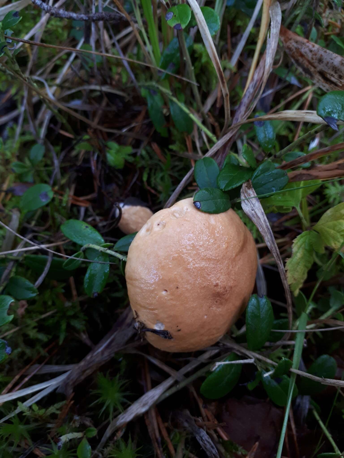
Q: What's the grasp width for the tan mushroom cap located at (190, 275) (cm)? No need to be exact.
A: 5 centimeters
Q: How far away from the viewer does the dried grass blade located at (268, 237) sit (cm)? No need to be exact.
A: 17 centimeters
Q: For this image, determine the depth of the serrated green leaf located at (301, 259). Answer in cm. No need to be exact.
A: 17 centimeters
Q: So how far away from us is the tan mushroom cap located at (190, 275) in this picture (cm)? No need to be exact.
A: 14 centimeters
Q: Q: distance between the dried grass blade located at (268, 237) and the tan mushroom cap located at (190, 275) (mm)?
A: 43 millimeters
